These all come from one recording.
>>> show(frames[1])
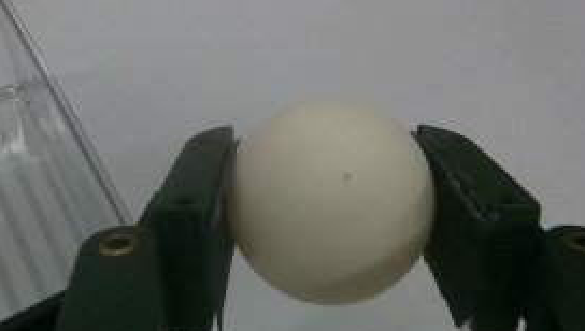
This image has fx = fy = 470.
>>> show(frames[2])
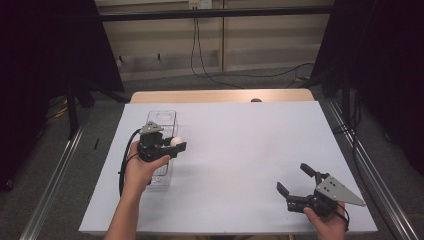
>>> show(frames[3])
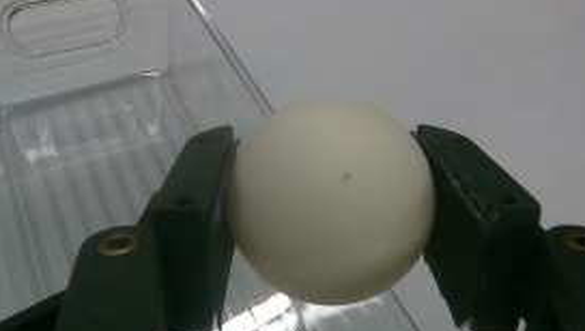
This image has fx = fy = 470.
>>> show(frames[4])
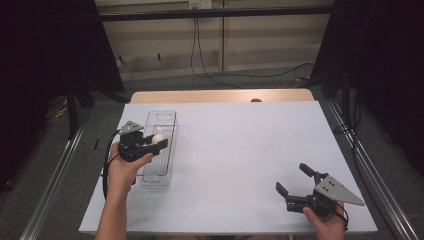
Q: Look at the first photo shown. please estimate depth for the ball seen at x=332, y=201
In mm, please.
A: approx. 70 mm
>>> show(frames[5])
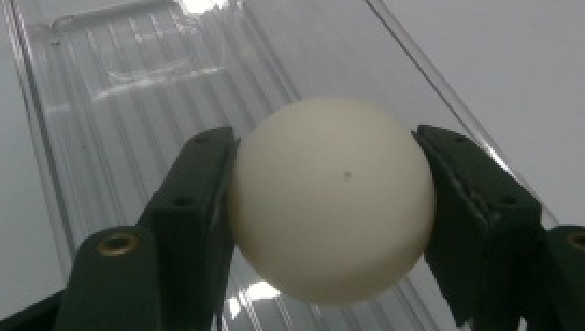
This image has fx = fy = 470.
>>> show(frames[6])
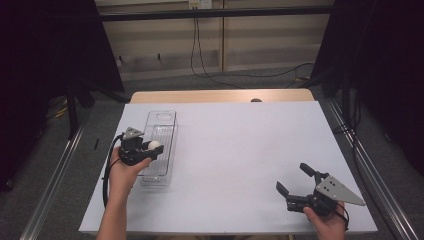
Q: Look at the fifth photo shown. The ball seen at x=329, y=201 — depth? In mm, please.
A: approx. 79 mm
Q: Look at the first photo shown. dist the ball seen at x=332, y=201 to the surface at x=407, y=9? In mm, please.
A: approx. 303 mm
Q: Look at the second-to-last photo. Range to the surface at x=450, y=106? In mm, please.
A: approx. 218 mm
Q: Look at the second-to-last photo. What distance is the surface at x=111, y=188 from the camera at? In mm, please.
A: approx. 178 mm
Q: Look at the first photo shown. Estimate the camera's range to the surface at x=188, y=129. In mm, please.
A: approx. 240 mm
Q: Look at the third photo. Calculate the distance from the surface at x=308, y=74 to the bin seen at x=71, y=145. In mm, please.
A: approx. 143 mm
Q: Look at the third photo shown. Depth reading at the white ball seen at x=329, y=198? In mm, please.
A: approx. 70 mm
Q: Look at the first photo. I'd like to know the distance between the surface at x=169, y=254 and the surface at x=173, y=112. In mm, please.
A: approx. 177 mm
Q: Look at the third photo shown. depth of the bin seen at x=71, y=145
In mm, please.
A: approx. 232 mm
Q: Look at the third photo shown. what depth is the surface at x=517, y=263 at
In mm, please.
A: approx. 65 mm
